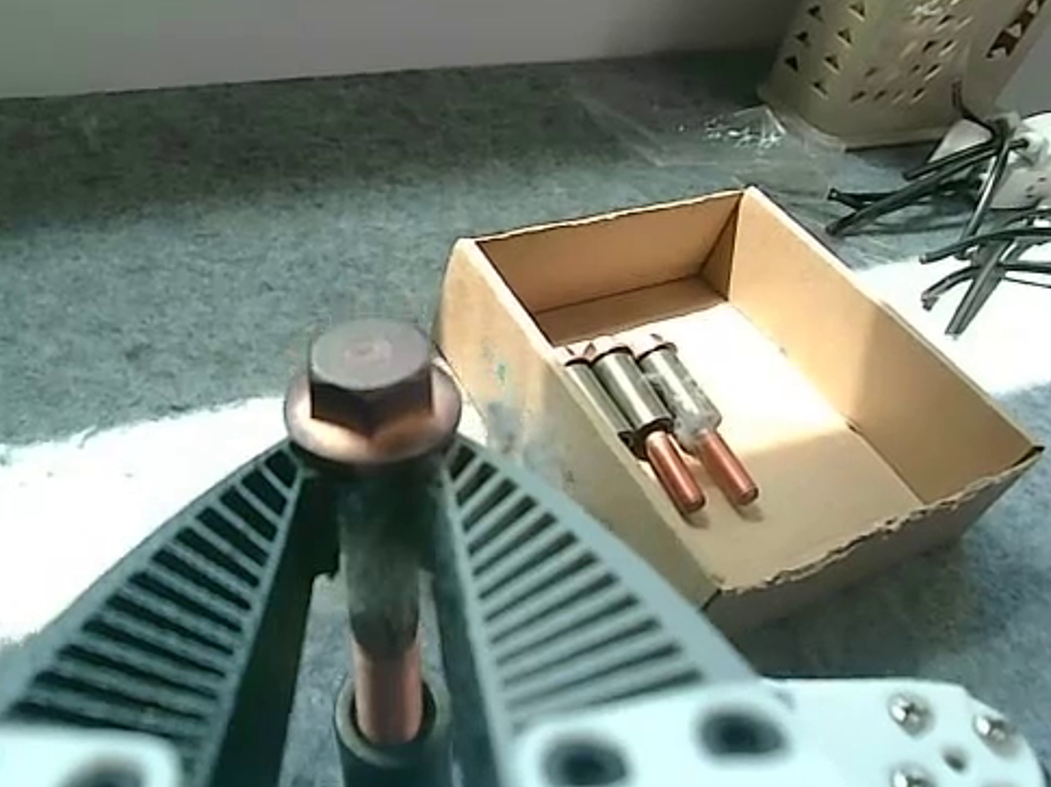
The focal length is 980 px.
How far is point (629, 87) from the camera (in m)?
0.579
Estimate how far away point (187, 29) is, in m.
0.473
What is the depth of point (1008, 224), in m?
0.516
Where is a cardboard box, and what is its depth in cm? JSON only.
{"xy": [874, 449], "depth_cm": 38.3}
